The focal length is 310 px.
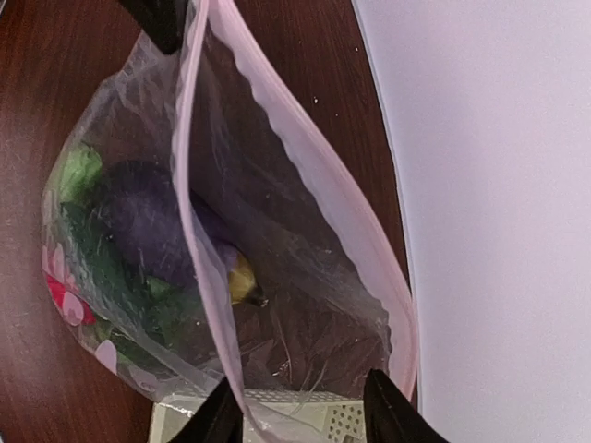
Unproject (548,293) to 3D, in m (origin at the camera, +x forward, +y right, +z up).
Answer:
(0.386, 0.400, -0.118)

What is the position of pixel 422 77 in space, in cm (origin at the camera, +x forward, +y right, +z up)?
(55.6, 24.7, 28.6)

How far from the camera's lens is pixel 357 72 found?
59.5 centimetres

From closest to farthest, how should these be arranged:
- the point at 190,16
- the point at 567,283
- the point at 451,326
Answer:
1. the point at 190,16
2. the point at 567,283
3. the point at 451,326

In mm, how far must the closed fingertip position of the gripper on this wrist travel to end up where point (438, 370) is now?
603

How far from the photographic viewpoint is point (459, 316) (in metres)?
0.525

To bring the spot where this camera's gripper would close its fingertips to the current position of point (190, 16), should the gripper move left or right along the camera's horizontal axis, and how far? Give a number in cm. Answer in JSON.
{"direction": "left", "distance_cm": 3.8}

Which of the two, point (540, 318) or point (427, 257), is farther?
point (427, 257)

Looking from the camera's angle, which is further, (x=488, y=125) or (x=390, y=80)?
(x=390, y=80)

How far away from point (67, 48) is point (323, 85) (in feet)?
1.388

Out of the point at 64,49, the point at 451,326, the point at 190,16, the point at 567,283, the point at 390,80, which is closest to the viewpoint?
the point at 190,16

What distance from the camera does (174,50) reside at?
3.59 inches

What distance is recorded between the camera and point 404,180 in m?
0.617

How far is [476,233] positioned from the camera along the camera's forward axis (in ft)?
1.625

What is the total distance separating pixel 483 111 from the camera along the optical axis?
0.463 meters

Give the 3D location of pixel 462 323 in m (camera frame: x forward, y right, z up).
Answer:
(0.519, 0.308, -0.197)

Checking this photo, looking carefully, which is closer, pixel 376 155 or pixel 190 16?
pixel 190 16

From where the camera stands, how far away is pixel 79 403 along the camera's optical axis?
253mm

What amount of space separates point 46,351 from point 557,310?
703 millimetres

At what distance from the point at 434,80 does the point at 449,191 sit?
22.1 centimetres

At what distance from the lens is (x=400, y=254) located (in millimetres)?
581

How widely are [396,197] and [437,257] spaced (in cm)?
14.4

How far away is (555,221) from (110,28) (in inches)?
28.31

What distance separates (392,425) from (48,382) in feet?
1.227

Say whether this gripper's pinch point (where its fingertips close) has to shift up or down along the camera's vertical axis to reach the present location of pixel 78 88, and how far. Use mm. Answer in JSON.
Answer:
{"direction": "up", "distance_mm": 219}

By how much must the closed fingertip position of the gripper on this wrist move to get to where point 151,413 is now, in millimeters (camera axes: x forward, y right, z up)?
(207, -180, -179)

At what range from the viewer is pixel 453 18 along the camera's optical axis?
0.476m
